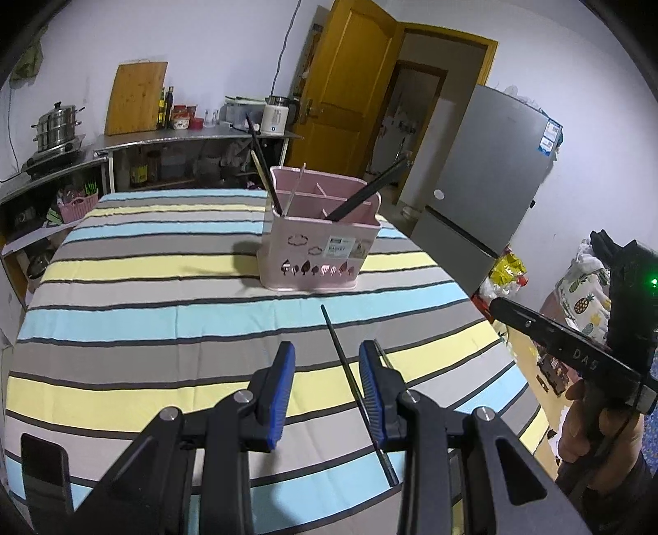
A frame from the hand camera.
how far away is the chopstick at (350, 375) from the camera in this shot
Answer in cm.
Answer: 26.8 centimeters
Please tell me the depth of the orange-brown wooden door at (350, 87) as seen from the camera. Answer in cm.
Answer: 143.0 centimeters
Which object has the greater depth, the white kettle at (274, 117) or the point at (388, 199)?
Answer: the point at (388, 199)
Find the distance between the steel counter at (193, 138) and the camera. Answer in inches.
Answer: 36.9 inches
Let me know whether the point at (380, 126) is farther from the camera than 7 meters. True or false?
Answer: false
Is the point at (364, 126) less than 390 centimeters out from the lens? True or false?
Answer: true
